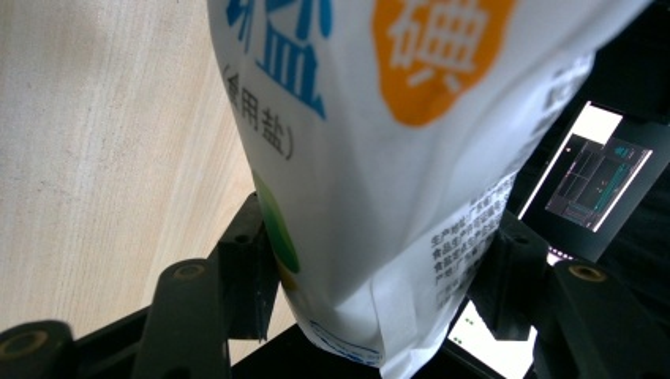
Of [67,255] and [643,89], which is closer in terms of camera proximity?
[67,255]

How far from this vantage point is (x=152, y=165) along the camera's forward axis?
189mm

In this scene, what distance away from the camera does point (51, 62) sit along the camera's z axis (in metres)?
0.13

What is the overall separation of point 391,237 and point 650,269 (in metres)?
1.95

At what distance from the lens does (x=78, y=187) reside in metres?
0.16

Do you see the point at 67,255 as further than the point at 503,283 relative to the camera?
Yes

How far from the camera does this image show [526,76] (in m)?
0.05

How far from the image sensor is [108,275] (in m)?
0.20

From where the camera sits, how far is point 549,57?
45 millimetres

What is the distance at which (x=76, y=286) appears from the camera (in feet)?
0.61

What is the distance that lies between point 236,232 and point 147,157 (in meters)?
0.13

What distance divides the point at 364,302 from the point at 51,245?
0.17 meters

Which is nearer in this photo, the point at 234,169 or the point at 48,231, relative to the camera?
the point at 48,231

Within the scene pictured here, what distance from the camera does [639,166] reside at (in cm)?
114.3

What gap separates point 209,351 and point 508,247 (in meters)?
0.06

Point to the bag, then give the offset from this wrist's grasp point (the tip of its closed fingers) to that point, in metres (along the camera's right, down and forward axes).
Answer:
[395,142], offset (0.000, -0.015, -0.062)

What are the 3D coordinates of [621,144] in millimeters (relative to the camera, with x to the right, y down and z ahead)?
(984, -157, 1161)

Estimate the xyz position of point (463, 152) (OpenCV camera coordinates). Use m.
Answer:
(0.020, -0.006, 0.052)
